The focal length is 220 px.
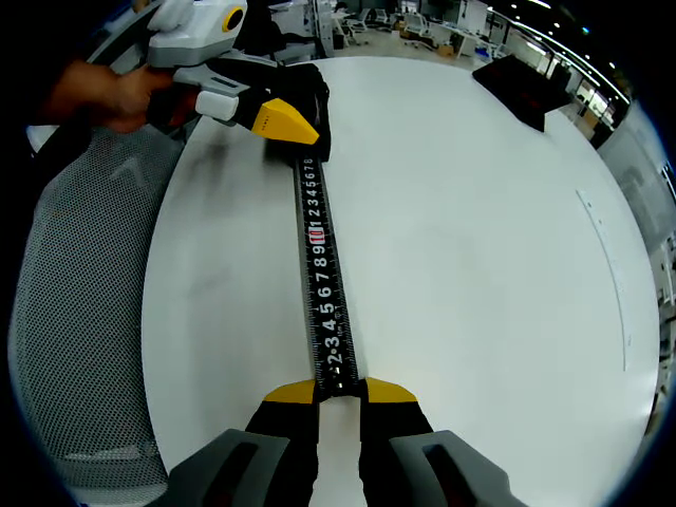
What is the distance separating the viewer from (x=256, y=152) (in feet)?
0.666

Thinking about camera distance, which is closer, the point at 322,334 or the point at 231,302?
the point at 322,334

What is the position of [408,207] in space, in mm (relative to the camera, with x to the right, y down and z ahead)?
(54, -49, 166)

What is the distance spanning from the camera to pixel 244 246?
162mm

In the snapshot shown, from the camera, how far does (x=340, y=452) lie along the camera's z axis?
0.352 ft

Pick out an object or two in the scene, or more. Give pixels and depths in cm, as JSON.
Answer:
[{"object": "blade", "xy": [319, 265], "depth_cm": 13.0}]

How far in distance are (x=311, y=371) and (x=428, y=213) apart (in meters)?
0.143

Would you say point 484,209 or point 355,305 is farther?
point 484,209

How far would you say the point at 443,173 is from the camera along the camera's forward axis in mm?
179

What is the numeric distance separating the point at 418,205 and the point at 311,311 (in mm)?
118

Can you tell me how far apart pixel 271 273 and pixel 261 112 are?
12.1 cm

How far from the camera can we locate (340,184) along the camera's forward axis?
0.583ft

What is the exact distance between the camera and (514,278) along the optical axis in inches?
5.54

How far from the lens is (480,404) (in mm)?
112

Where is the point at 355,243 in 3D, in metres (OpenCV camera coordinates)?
(0.011, -0.018, 0.157)

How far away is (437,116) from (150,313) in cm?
38.2

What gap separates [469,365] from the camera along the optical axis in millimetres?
122

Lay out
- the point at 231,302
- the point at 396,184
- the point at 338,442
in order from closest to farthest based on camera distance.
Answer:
the point at 338,442 → the point at 231,302 → the point at 396,184
